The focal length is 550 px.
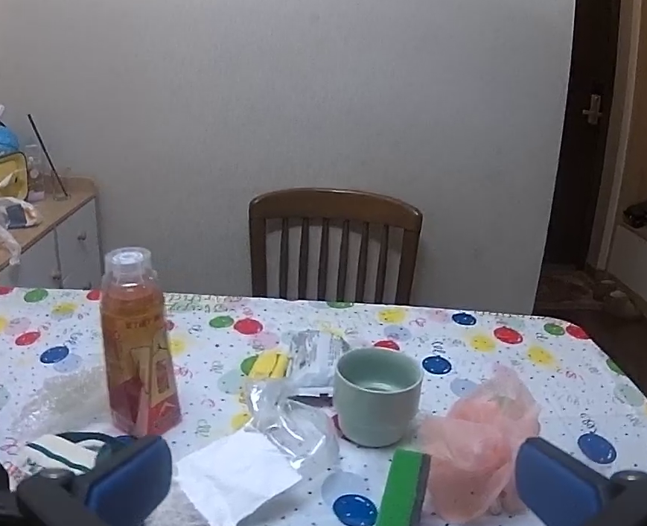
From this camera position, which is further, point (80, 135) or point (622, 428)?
point (80, 135)

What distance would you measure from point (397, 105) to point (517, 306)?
71.7cm

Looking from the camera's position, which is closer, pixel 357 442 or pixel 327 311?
pixel 357 442

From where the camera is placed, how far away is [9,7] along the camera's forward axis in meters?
1.266

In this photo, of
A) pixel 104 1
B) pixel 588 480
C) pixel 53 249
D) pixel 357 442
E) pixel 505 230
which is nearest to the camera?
pixel 588 480

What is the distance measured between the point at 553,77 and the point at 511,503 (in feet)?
4.299

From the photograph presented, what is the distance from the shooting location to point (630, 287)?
2.891 m

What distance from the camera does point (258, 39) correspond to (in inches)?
53.61

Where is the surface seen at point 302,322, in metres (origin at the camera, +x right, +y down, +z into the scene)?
(-0.030, 0.086, 0.801)

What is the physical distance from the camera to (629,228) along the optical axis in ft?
9.584

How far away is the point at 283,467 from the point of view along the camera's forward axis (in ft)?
1.499

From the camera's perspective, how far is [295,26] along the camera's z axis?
1.354 m

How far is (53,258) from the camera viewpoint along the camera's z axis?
1161mm

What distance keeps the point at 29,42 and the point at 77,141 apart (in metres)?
0.332

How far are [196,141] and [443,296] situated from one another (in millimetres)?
833

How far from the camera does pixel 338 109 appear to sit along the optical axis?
1431 millimetres

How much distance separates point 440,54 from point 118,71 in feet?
2.812

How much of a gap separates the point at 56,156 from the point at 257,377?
113.5 cm

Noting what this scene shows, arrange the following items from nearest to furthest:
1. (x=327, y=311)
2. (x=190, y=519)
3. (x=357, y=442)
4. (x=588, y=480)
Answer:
(x=588, y=480), (x=190, y=519), (x=357, y=442), (x=327, y=311)

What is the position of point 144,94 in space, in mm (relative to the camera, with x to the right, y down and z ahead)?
(-477, -456, 1388)

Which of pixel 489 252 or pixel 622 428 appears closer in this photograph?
pixel 622 428

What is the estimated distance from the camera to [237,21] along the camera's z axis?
134.1 centimetres

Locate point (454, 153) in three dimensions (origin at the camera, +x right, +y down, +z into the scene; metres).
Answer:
(0.356, -0.303, 1.481)
